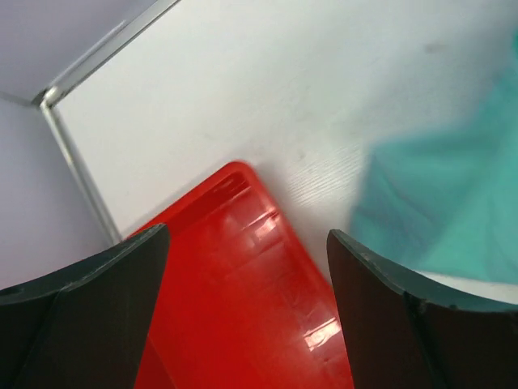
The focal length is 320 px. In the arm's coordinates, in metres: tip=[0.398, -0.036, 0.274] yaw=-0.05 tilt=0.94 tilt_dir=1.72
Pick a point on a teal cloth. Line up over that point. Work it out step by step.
Teal cloth: at (435, 210)
Going straight down, the gripper lands at: (310, 217)
Gap right in the image ≈ 0.144 m
Gap up in the image ≈ 0.010 m
Image right, in the arm's axes = (cos(yaw), sin(yaw)) = (cos(-0.05), sin(-0.05)) = (0.999, -0.050)
Image up, in the arm's axes = (-sin(yaw), cos(yaw)) = (0.050, 0.999)
Move = gap right × image right + gap up × image up = 0.144 × (0.999, -0.050) + 0.010 × (0.050, 0.999) = (0.144, 0.003) m
Goal = tip + move = (0.398, -0.036) + (0.144, 0.003) = (0.542, -0.033) m
Length of the move = √(0.144² + 0.003²) = 0.144 m
Lined up before the move (within 0.02 m)? 0.144 ≥ 0.02, so no
